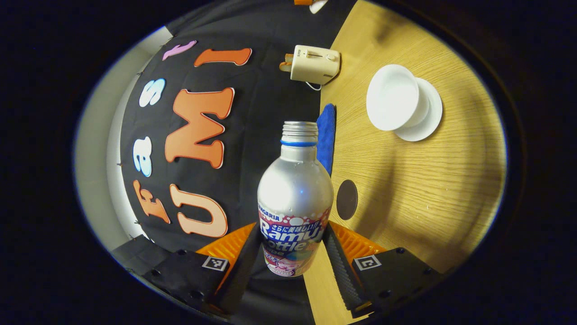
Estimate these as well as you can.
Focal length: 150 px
Going by depth from the camera, is pixel (213, 178) the nearer one relative to pixel (387, 238)? Answer in JSON.
Answer:
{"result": false}
depth of pixel (345, 252)
Answer in centimetres. Answer in JSON.
Answer:
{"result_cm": 7.9}
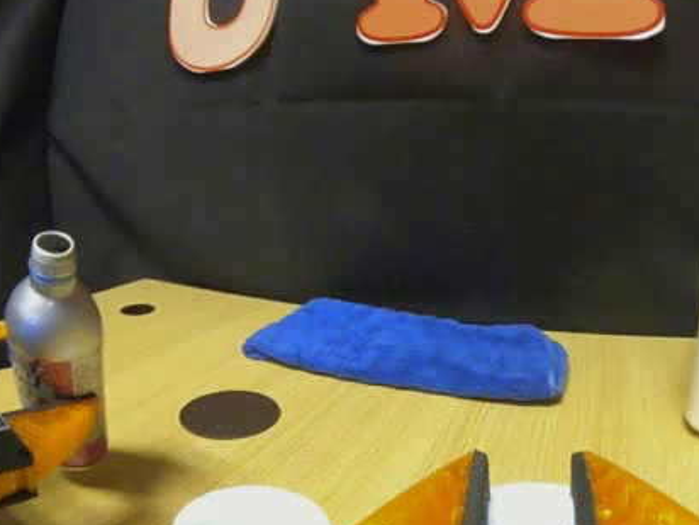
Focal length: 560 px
Going by depth from the camera, is pixel (389, 146) the nearer one relative to pixel (160, 45)? Answer in JSON.
Answer:
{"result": true}
depth of pixel (433, 233)
Answer in centimetres. Answer in JSON.
Answer:
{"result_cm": 65.8}
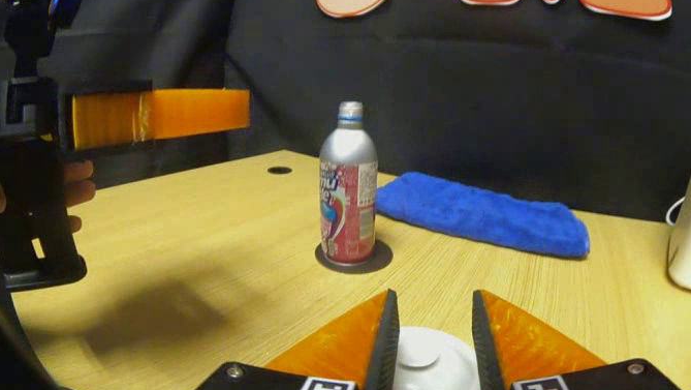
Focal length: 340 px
Going by depth from the camera, is pixel (315, 12) the nearer one relative to pixel (595, 5)? Answer in JSON.
Answer:
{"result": false}
depth of pixel (209, 171)
Answer in centimetres. Answer in JSON.
Answer:
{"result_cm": 73.4}
